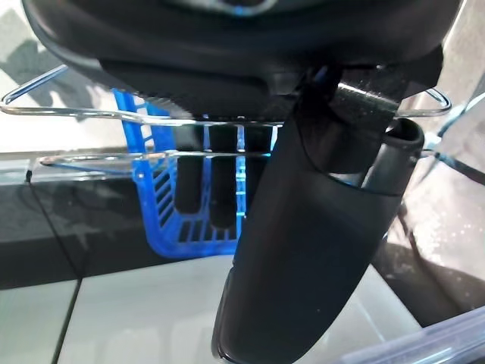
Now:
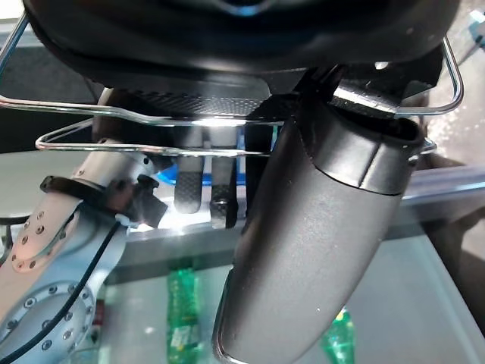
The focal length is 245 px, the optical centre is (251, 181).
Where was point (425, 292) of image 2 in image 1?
out of view
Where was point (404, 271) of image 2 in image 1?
out of view
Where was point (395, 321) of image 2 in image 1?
out of view
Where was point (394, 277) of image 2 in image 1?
out of view
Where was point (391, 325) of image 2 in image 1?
out of view
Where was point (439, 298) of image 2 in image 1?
out of view
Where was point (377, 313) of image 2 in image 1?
out of view
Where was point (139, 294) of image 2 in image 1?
out of view
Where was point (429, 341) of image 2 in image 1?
out of view
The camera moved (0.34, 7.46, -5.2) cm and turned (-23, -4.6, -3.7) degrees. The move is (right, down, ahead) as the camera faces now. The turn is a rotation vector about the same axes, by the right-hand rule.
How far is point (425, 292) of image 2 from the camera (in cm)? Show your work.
Match in image 1: out of view, so can't triangulate
Depth by eye ≈ 60.1 cm
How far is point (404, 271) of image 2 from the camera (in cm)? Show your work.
Match in image 1: out of view, so can't triangulate
Depth by eye ≈ 62.6 cm
